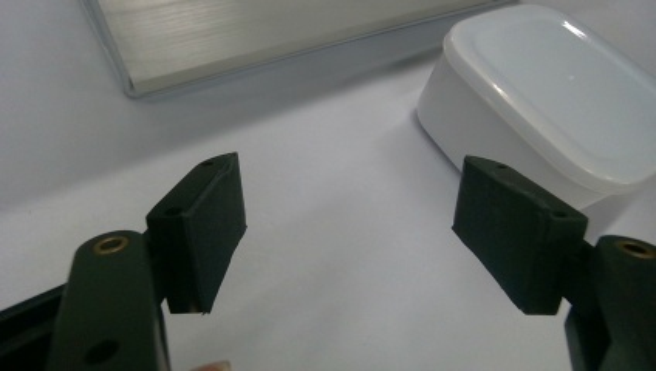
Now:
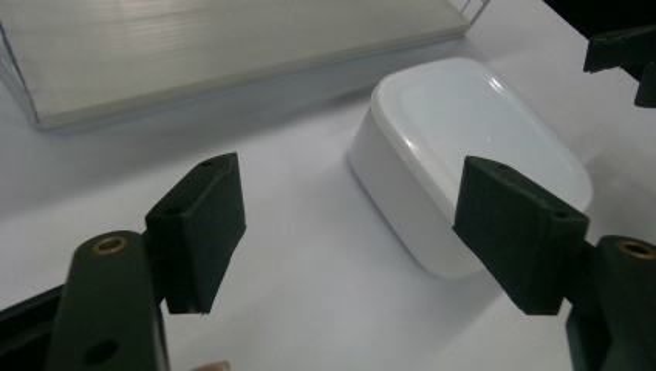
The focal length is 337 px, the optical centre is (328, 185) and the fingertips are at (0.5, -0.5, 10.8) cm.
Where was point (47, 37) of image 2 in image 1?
[133, 15]
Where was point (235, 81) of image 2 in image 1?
[299, 49]
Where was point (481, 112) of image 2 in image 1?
[561, 53]
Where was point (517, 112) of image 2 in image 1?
[600, 52]
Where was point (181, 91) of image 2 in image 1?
[249, 60]
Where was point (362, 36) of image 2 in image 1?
[419, 1]
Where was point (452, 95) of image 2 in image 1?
[528, 38]
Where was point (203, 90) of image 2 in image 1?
[268, 59]
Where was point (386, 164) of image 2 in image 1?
[462, 113]
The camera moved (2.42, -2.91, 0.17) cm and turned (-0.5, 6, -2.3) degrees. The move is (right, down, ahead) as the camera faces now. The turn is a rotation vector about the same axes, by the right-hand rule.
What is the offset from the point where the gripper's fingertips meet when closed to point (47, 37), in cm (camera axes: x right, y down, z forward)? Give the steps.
Same point in image 1: (133, 15)
Lens distortion: small
Without the rotation = (133, 15) rotated by (0.5, -6, 2.3) degrees = (89, -10)
Disparity in y = -10 - 37 = -47 px
Pixels from centre = -10 - 185 = -195 px
Depth = (focal length * move down - pixels from centre * move ahead) / disparity = (337 * (-2.91) - (-195) * 0.17) / (-47) = (-980.67 - (-33.15)) / (-47) = -947.52 / (-47) = 20.2 cm
Right of the camera ~ -17.0 cm
Down from the camera ~ -9.0 cm
Offset = (right, down, depth) - fingertips = (-17.0, -9.0, 20.2) - (0.5, -0.5, 10.8) = (-17.5, -8.5, 9.4) cm
Is that point where the fingertips would close? no
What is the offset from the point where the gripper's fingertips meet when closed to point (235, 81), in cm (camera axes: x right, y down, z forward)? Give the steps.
Same point in image 1: (299, 49)
Lens distortion: small
Without the rotation = (299, 49) rotated by (0.5, -6, 2.3) degrees = (269, 42)
Disparity in y = 42 - 81 = -39 px
Pixels from centre = 42 - 185 = -143 px
Depth = (focal length * move down - pixels from centre * move ahead) / disparity = (337 * (-2.91) - (-143) * 0.17) / (-39) = (-980.67 - (-24.31)) / (-39) = -956.36 / (-39) = 24.5 cm
Right of the camera ~ -6.7 cm
Down from the camera ~ -7.7 cm
Offset = (right, down, depth) - fingertips = (-6.7, -7.7, 24.5) - (0.5, -0.5, 10.8) = (-7.2, -7.2, 13.7) cm
Is that point where the fingertips would close? no
